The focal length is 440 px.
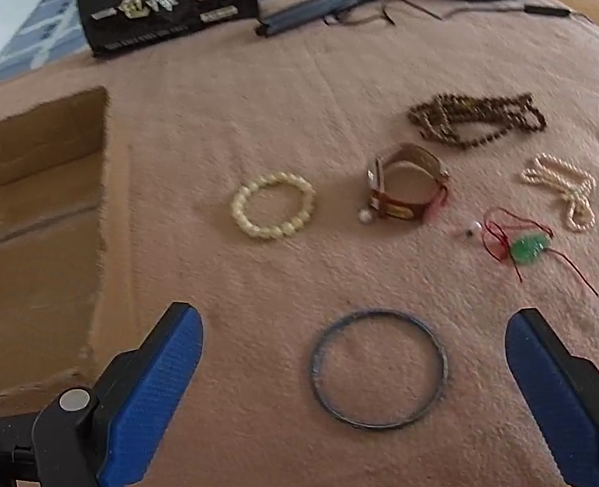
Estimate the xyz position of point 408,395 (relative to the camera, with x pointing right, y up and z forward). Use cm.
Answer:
(5.3, -7.9, 21.1)

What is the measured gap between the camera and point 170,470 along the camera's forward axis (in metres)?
0.200

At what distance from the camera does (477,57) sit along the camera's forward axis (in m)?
0.407

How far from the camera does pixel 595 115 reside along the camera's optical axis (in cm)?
32.6

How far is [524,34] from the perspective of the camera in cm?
43.8

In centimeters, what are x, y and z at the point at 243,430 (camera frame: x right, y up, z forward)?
(-3.0, -9.6, 21.1)

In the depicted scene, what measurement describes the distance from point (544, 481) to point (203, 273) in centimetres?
22.9

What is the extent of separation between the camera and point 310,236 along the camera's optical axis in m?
0.283

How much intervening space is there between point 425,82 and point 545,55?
16.3cm

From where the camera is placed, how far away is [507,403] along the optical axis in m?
0.198

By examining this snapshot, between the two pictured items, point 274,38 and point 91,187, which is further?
point 274,38

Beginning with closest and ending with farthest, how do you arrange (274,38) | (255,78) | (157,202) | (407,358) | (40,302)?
(407,358) → (40,302) → (157,202) → (255,78) → (274,38)

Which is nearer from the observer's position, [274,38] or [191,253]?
[191,253]

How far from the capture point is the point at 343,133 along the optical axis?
347 millimetres

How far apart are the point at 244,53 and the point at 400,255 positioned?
31.9 centimetres

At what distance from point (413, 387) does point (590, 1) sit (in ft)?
5.907

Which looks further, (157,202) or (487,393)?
(157,202)

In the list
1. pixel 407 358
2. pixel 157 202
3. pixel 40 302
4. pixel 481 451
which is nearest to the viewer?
pixel 481 451

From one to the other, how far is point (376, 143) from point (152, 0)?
0.358 m

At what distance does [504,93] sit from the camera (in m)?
0.359

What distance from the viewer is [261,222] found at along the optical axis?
0.295 metres

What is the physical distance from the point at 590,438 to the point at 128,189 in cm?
33.8

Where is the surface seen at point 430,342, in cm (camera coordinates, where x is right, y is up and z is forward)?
(6.9, -5.5, 22.7)
